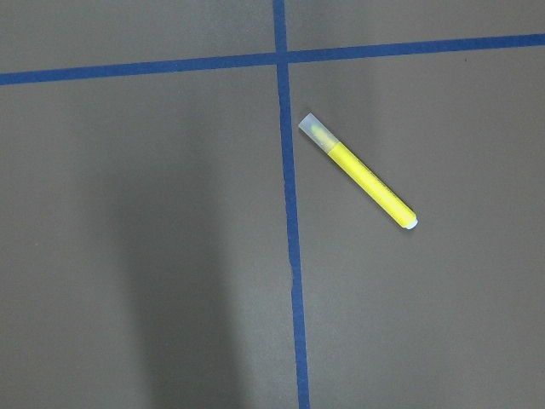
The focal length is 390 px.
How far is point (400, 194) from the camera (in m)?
0.350
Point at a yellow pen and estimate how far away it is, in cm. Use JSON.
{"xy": [358, 170], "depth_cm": 33.8}
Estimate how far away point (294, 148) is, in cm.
34.8
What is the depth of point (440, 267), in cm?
35.4
